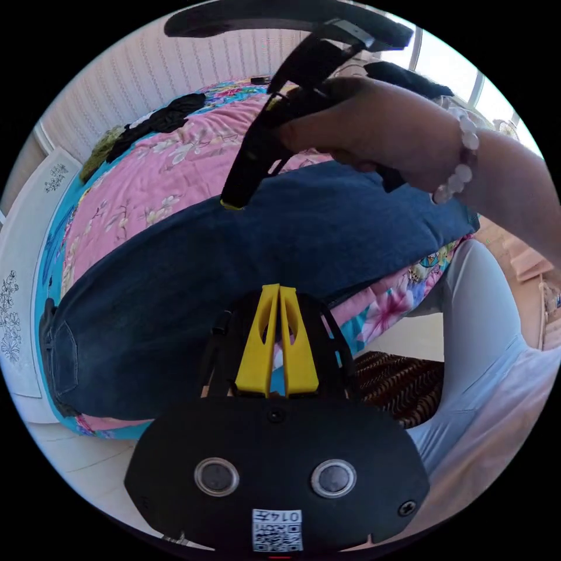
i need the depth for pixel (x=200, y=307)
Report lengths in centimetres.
17.5 centimetres
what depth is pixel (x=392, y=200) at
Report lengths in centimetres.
22.3 centimetres
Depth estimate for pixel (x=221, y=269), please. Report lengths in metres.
0.188 metres
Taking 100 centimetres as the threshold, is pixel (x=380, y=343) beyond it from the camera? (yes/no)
no
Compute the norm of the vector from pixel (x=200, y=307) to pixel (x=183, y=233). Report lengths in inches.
4.3 inches
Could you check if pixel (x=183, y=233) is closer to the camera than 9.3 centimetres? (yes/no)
no
